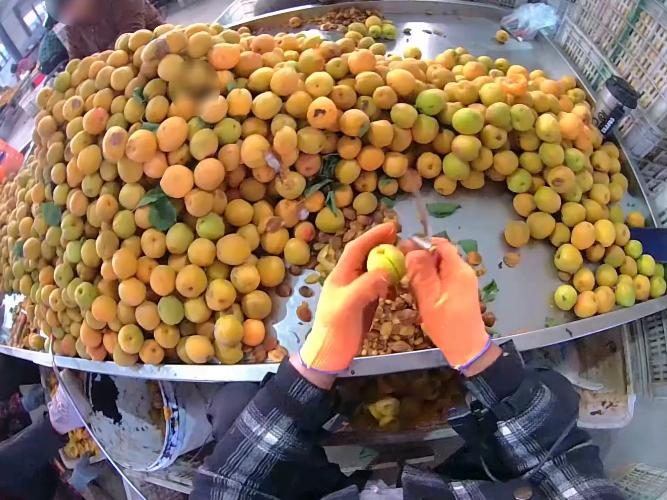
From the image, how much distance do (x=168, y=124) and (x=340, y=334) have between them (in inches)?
14.83

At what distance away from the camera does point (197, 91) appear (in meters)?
0.413

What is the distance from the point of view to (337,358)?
31.2 centimetres

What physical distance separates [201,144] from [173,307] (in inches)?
9.62

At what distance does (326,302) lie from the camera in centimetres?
30.6

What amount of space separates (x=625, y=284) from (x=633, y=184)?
1.093ft

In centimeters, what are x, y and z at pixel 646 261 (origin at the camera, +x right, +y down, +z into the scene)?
(61.2, 0.8, 37.2)

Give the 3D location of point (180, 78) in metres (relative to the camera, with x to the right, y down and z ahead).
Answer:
(-0.261, -0.286, 0.410)

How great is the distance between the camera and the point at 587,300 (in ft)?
1.262

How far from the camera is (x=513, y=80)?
40.7 cm

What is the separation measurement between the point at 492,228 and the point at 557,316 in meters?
0.201

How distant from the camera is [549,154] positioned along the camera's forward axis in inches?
16.81

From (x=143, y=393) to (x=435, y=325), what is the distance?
899mm

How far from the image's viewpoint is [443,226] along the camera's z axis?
20.04 inches

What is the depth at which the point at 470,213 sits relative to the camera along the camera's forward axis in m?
0.515

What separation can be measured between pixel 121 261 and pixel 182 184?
148mm

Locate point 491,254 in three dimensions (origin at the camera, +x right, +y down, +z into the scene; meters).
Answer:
(0.267, 0.004, 0.478)

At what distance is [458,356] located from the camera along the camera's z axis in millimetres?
289
